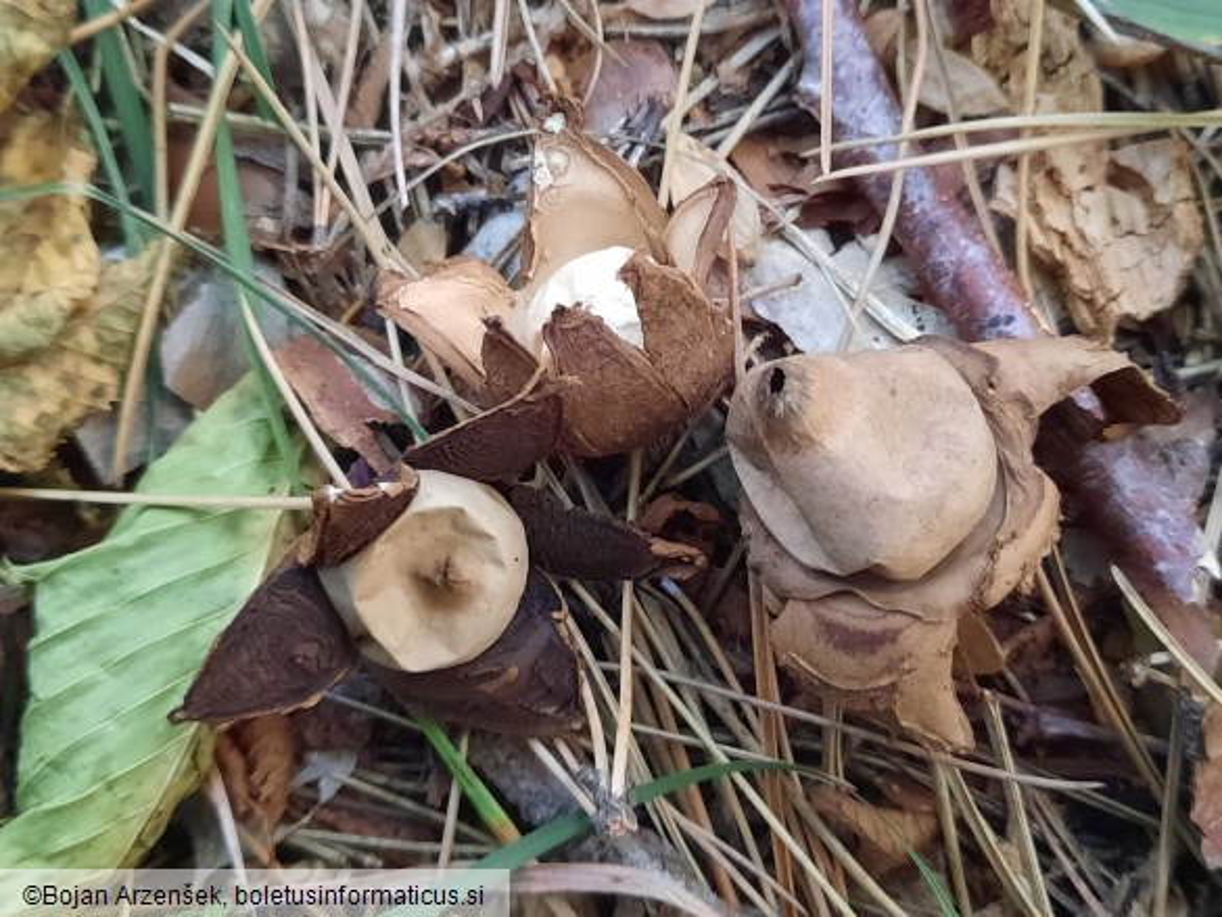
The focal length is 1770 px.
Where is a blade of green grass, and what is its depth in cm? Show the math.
Position in the image: (640, 794)
Edge pixels: (477, 865), (811, 769)
Size in the image = sqrt((811 - 477)**2 + (865 - 769)**2) = 348 px
Real size ~ 5.0 cm
Depth = focal length * real size / size in the image = 1770 * 5.0 / 348 = 25.4 cm
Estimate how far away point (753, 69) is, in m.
0.296
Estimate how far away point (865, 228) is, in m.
0.288
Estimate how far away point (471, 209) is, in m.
0.288
